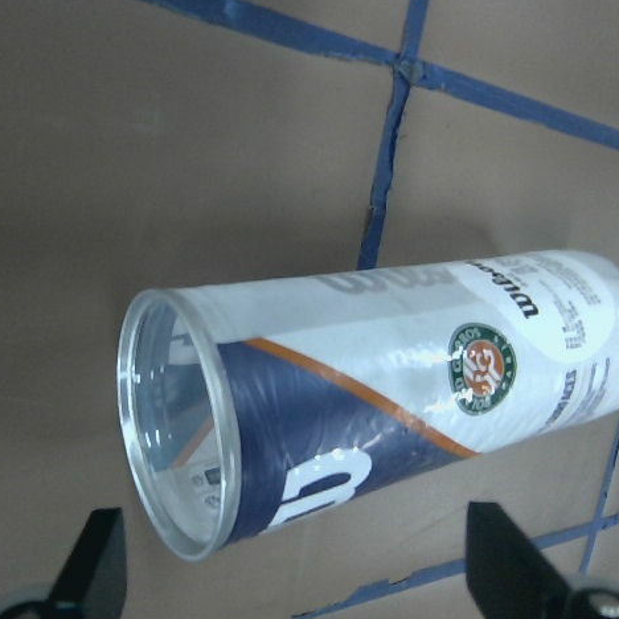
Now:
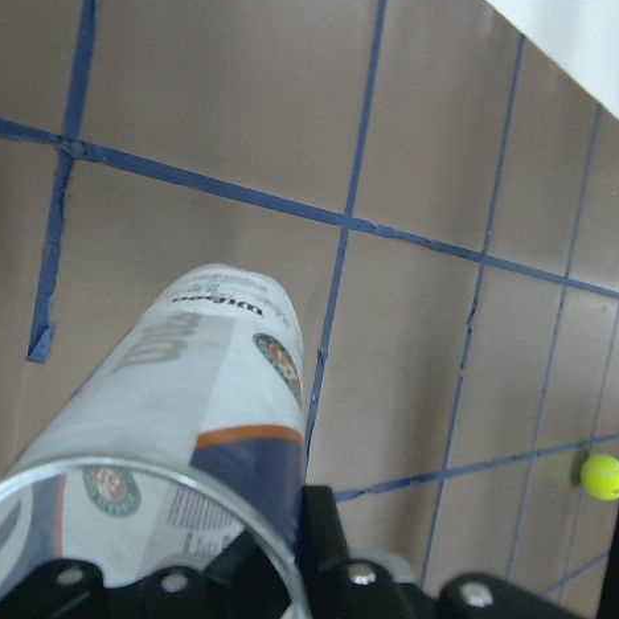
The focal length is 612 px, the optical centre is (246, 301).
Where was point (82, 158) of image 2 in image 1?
[419, 84]
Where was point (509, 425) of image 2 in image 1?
out of view
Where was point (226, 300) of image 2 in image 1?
moved
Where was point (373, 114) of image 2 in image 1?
out of view
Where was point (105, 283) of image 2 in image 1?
[430, 256]
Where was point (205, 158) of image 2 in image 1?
[555, 82]
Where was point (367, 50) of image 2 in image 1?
out of view
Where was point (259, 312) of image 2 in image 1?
moved
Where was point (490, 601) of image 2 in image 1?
on the gripper
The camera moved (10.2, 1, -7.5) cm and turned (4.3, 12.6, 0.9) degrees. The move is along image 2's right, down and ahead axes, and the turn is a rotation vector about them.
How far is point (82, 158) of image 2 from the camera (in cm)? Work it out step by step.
Same point in image 1: (419, 84)
Lens distortion: small
Without the rotation = (419, 84) rotated by (-4.3, -12.6, -0.9) degrees = (275, 140)
Parallax in x = 275 - 82 = 193 px
Pixels from centre = 275 - 246 = 29 px
Depth = (focal length * move right - pixels from centre * move ahead) / parallax = (612 * 10.2 - 29 * (-7.5)) / 193 = (6242.4 - (-217.5)) / 193 = 6459.9 / 193 = 33.5 cm
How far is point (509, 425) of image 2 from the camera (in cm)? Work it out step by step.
Same point in image 1: out of view, so can't triangulate
Estimated depth ~ 77.2 cm
